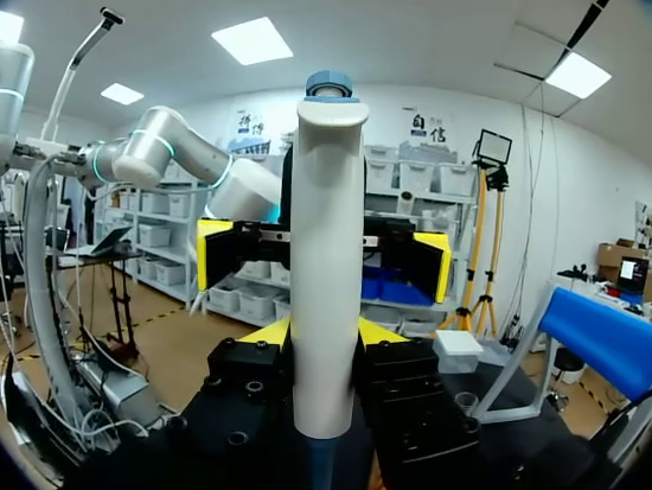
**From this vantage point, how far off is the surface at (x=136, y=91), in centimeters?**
226.0 centimeters from the camera.

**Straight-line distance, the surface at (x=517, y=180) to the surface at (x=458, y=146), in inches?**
~29.4 inches

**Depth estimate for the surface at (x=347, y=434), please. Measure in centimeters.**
Approximately 31.6 centimeters.

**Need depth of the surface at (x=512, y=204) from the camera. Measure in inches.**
It's 78.2 inches away.

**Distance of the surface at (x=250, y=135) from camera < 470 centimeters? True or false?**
true

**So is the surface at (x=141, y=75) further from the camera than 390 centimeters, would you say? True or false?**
false

